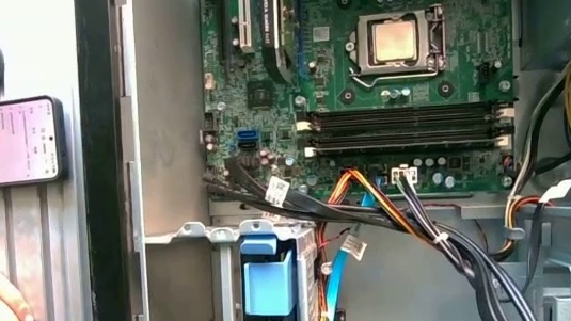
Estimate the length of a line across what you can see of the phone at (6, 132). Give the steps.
Actual size: about 7.6 cm
Edge pixels: (3, 102), (11, 183)
Size in pixels = sqrt((11 - 3)^2 + (183 - 102)^2) = 81 px
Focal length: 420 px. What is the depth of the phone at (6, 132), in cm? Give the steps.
Distance = focal length * actual size / size in pixels = 420 * 7.6 / 81 = 39.4 cm
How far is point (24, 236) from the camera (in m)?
0.406
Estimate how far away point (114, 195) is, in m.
0.200
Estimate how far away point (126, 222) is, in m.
0.205
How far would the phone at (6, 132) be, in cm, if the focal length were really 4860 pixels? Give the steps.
Distance = focal length * actual size / size in pixels = 4860 * 7.6 / 81 = 456.0 cm
